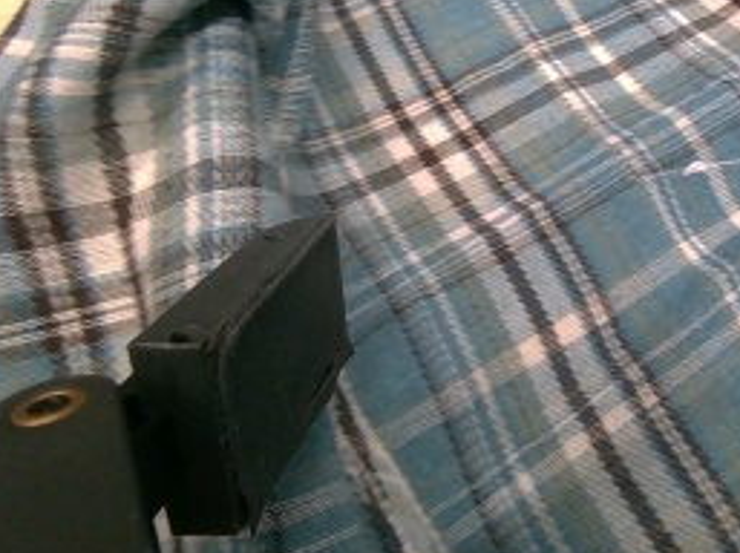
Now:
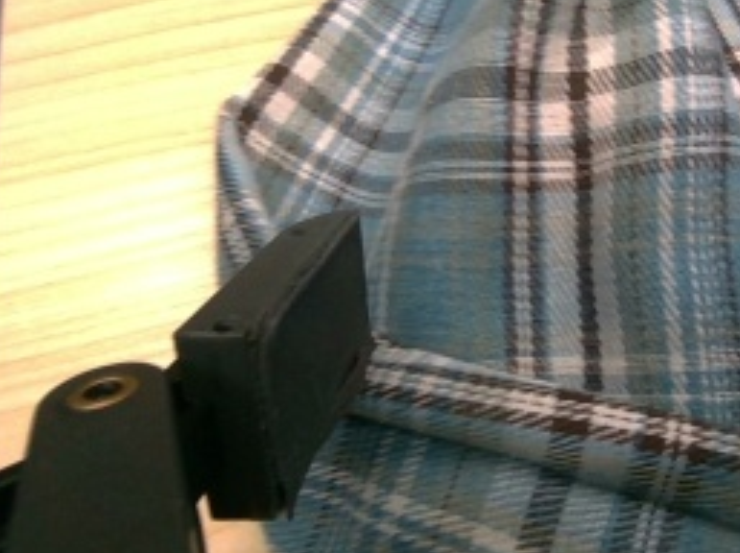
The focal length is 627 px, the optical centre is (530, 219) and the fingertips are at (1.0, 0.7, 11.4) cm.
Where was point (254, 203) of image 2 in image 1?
out of view
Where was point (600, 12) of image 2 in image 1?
[139, 126]
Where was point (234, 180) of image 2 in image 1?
out of view
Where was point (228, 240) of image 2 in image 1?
out of view
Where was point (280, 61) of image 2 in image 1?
out of view
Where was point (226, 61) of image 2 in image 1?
out of view
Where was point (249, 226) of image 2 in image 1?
out of view
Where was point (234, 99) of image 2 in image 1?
out of view
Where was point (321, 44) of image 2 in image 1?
out of view
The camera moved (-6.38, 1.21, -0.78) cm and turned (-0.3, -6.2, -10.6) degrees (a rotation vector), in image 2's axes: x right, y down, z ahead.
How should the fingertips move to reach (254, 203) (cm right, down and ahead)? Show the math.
Same point in image 1: out of view, so can't triangulate
Depth ≈ 12.6 cm
Right of the camera = (x - centre x) * depth / focal length = (254 - 530) * 12.6 / 627 = -5.5 cm
Down from the camera = (y - centre y) * depth / focal length = (203 - 219) * 12.6 / 627 = -0.3 cm
Offset = (right, down, depth) - fingertips = (-5.5, -0.3, 12.6) - (1.0, 0.7, 11.4) = (-6.5, -1.0, 1.2) cm
Would closing now pinch that exact spot? no
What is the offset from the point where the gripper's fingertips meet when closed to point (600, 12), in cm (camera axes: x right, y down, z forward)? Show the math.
Same point in image 1: (139, 126)
Lens distortion: small
Corrected for the turn = (139, 126) rotated by (0.3, 6.2, 10.6) degrees = (249, 68)
Disparity in x = 249 - 600 = -351 px
Pixels from centre = 249 - 530 = -281 px
Depth = (focal length * move right - pixels from centre * move ahead) / disparity = (627 * (-6.38) - (-281) * (-0.78)) / (-351) = (-4000.26 - 219.18) / (-351) = -4219.44 / (-351) = 12.0 cm
Right of the camera = (x - centre x) * depth / focal length = (600 - 530) * 12.0 / 627 = 1.3 cm
Down from the camera = (y - centre y) * depth / focal length = (12 - 219) * 12.0 / 627 = -4.0 cm
Offset = (right, down, depth) - fingertips = (1.3, -4.0, 12.0) - (1.0, 0.7, 11.4) = (0.3, -4.7, 0.6) cm
Would closing now pinch that exact spot? no
